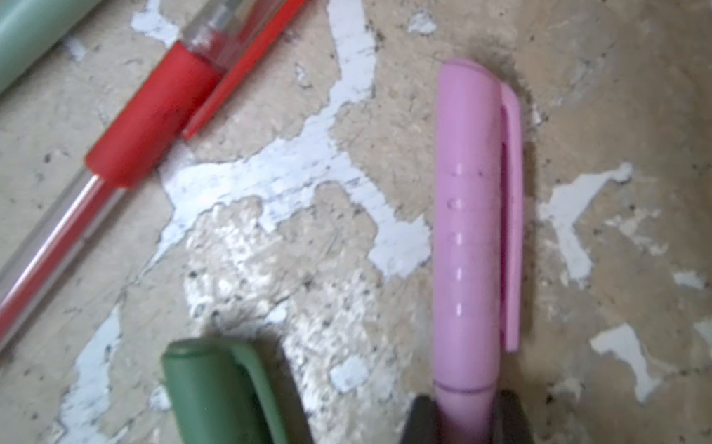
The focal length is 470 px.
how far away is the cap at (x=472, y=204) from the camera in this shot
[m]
0.085 m.
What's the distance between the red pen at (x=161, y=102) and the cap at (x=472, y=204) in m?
0.065 m.
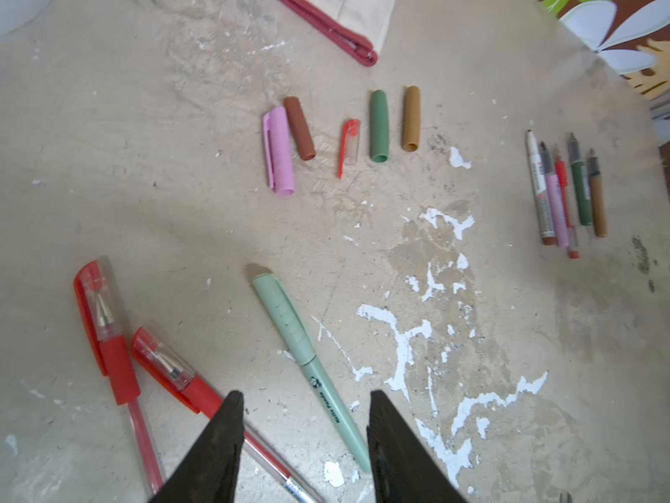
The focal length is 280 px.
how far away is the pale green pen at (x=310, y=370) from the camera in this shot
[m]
0.171 m.
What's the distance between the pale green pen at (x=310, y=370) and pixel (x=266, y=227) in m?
0.088 m.
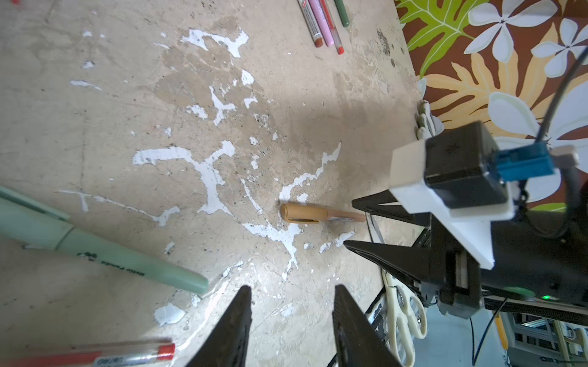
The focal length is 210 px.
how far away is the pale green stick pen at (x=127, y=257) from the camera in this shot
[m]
0.117 m.
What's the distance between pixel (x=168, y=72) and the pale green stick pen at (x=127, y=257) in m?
0.125 m.
